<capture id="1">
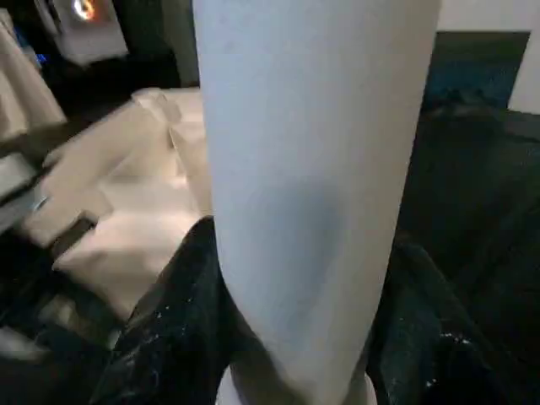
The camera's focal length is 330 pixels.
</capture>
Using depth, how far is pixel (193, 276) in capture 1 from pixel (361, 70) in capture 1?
45mm.
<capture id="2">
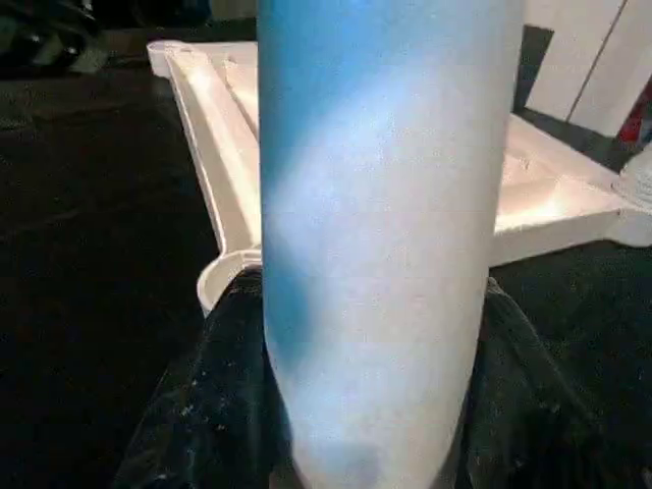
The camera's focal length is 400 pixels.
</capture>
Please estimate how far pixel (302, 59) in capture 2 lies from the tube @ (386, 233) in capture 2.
30mm.
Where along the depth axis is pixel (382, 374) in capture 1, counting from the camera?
72mm.
